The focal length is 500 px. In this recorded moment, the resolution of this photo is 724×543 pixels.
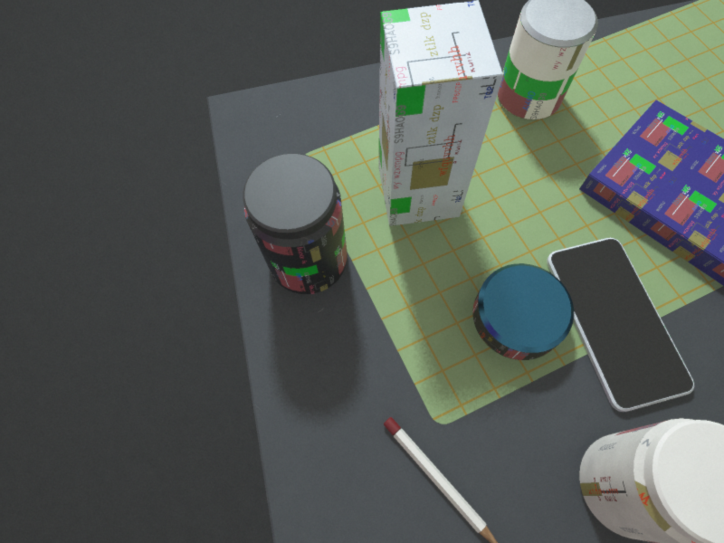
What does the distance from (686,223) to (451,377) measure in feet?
0.90

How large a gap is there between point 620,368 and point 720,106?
1.157 ft

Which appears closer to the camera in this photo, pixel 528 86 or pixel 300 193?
pixel 300 193

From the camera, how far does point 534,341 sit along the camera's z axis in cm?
43.5

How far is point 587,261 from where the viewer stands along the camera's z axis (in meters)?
0.49

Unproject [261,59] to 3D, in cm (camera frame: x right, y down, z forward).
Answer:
(-31.0, -65.2, 154.6)

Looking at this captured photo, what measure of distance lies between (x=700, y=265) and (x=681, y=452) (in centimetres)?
24.8

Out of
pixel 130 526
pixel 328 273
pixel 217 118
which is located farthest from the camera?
pixel 130 526

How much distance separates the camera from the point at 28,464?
1.09m

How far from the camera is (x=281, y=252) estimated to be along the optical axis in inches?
15.94

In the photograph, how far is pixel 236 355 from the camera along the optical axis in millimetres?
1173

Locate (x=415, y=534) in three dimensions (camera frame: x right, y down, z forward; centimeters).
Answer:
(4.4, 21.3, 40.9)

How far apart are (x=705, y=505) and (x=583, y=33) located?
1.328 ft

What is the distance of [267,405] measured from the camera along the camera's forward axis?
45.2cm

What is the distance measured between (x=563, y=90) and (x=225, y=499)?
3.210 feet

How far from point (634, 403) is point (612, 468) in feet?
0.33

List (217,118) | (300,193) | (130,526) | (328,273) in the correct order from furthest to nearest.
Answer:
(130,526)
(217,118)
(328,273)
(300,193)

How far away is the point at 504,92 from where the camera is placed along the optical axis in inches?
22.18

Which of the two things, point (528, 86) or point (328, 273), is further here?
point (528, 86)

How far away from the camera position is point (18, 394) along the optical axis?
1.15m

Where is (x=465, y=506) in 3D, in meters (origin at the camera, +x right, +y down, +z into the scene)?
(0.084, 0.190, 0.408)

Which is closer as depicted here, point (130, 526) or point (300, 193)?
point (300, 193)

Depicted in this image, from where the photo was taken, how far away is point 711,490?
0.31 m
